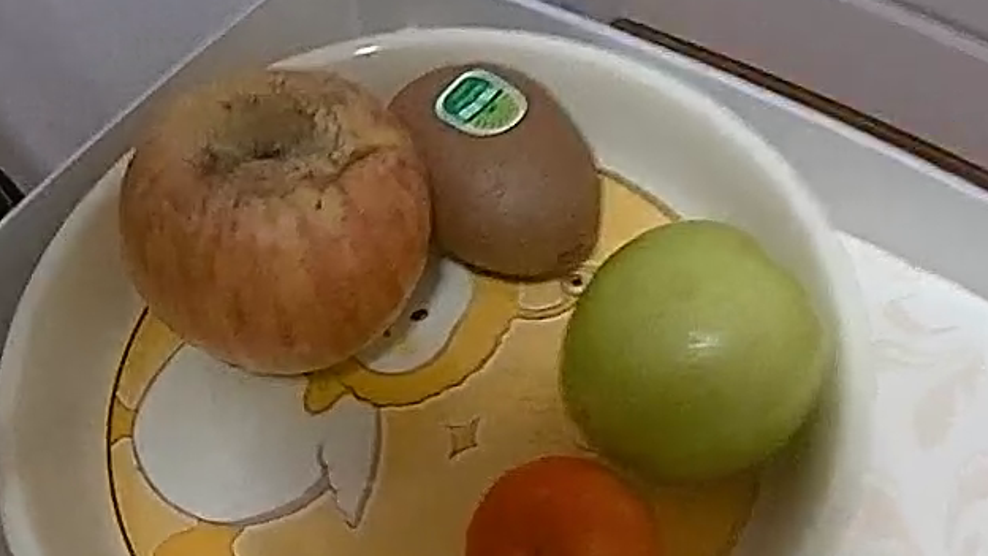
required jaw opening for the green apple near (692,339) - 5.2 cm
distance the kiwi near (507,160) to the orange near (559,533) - 9.3 cm
